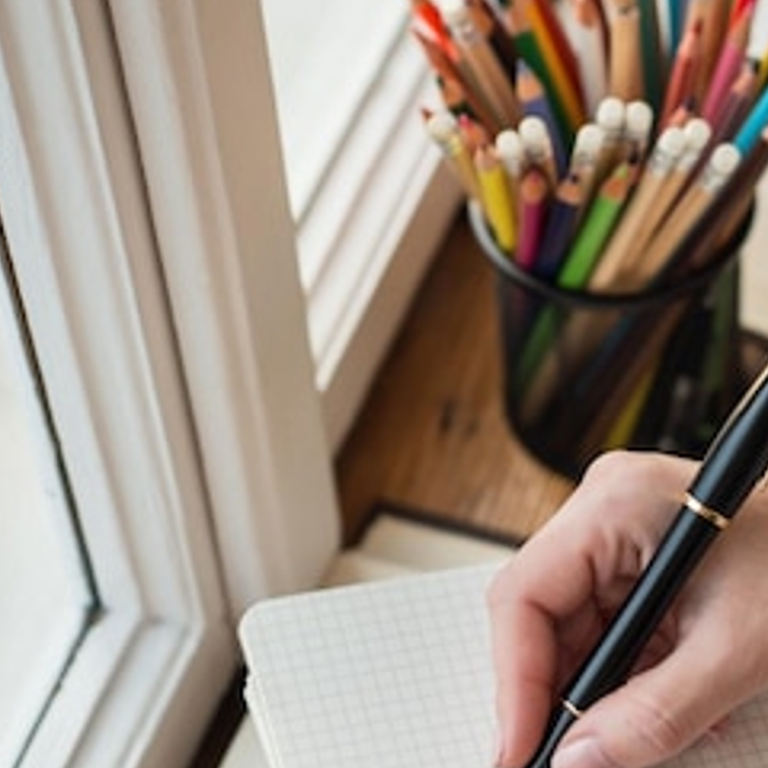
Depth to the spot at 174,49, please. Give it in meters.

0.801 meters

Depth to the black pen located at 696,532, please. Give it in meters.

0.775 meters

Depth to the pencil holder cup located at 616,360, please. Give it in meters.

0.967 meters

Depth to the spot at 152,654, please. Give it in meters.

0.954 meters

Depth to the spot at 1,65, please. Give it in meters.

0.790 meters

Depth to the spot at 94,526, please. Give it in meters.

0.931 meters

